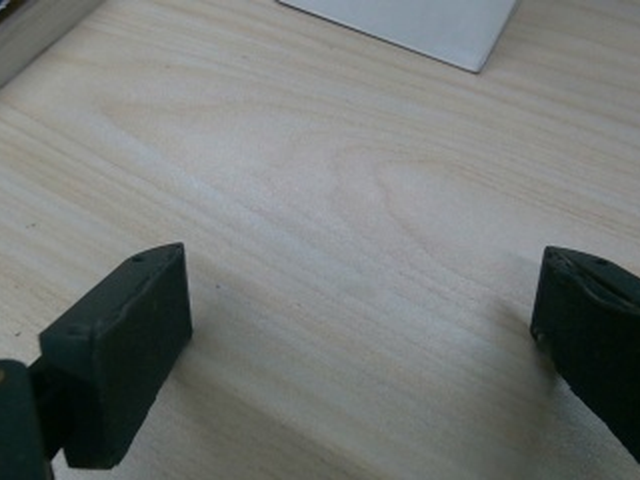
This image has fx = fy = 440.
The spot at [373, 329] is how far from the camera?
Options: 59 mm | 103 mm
103 mm
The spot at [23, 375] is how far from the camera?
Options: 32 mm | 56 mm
56 mm
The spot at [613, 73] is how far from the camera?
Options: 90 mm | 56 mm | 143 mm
143 mm
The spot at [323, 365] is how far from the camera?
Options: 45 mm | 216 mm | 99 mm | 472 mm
99 mm
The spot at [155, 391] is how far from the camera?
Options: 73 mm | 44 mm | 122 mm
73 mm
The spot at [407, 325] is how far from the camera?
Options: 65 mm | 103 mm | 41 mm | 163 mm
103 mm
